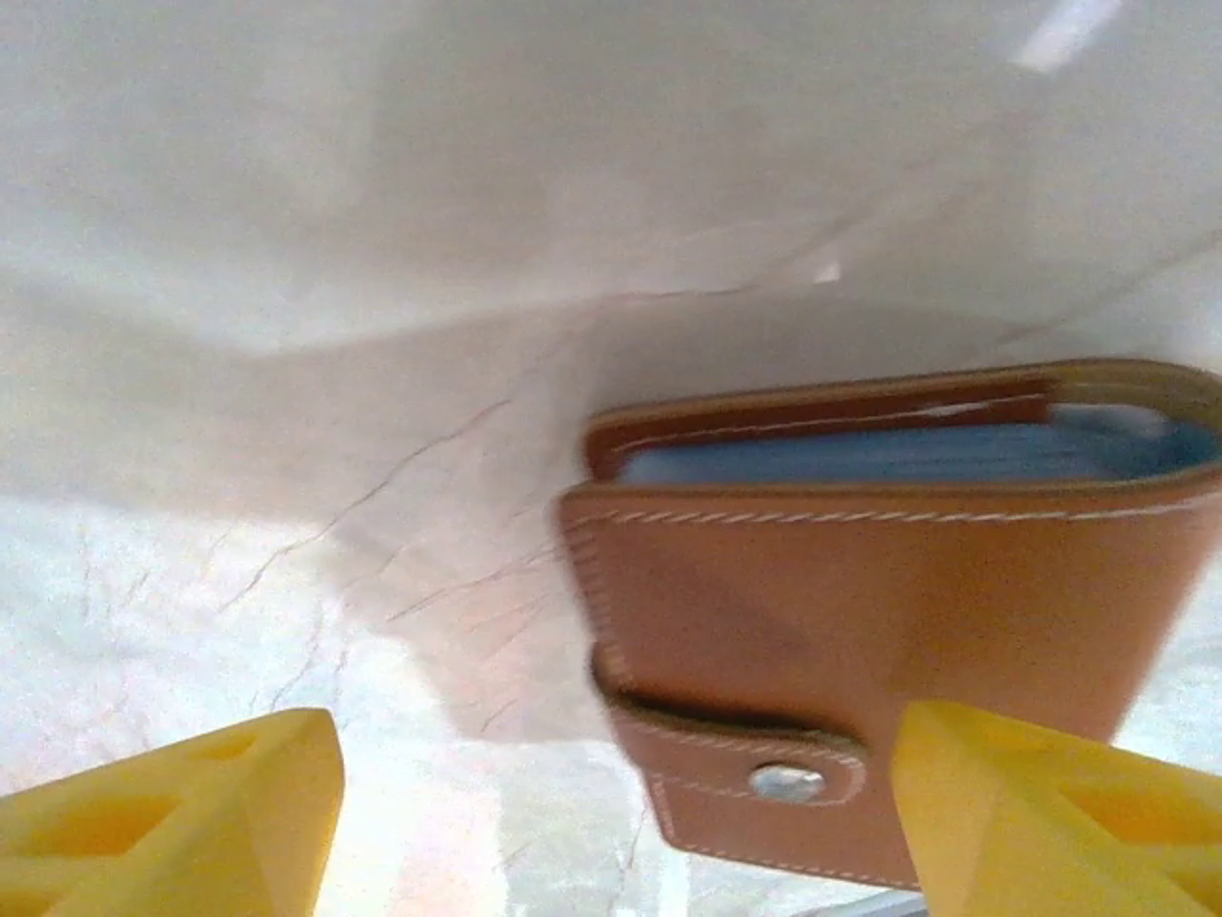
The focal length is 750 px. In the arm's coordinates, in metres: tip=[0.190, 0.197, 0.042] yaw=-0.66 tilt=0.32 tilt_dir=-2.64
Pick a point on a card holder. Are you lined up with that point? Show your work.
Card holder: pixel (770, 619)
Where the gripper would land: (626, 641)
Error right in the image ≈ 0.018 m
Error up in the image ≈ 0.009 m
Image right, in the arm's axes = (cos(yaw), sin(yaw)) = (cos(-0.66), sin(-0.66)) = (0.790, -0.613)
Image up, in the arm's axes = (-sin(yaw), cos(yaw)) = (0.613, 0.790)
Move = error right · image right + error up · image up = 0.018 · (0.790, -0.613) + 0.009 · (0.613, 0.790) = (0.020, -0.004) m
Goal = tip + move = (0.190, 0.197) + (0.020, -0.004) = (0.210, 0.193) m
Length of the move = √(0.020² + (-0.004)²) = 0.02040 m
Lined up (within 0.02 m)? 0.02040 ≥ 0.02, so no
